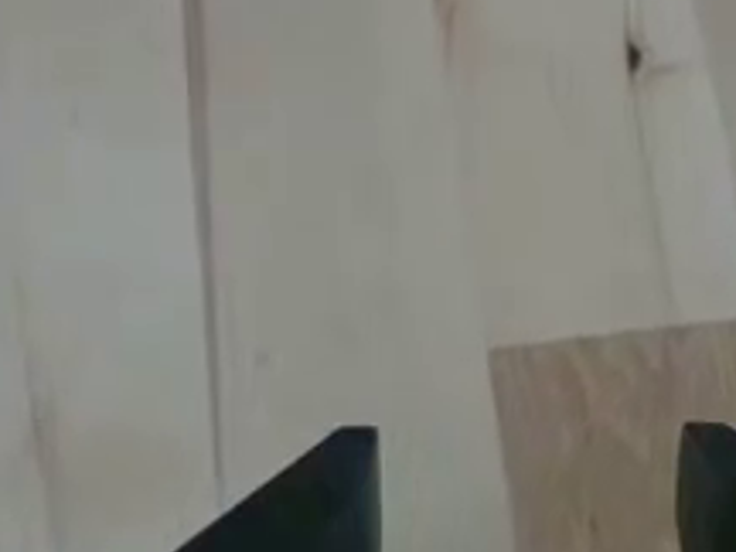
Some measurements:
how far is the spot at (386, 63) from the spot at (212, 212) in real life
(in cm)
4.0 centimeters
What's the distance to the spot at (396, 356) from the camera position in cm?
17.6 centimeters
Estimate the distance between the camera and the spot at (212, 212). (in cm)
18.4 centimeters
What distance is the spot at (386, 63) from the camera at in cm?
19.3 centimeters
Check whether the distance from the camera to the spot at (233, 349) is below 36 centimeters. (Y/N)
Y
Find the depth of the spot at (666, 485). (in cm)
16.9 centimeters
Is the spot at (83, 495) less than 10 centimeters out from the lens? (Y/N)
N
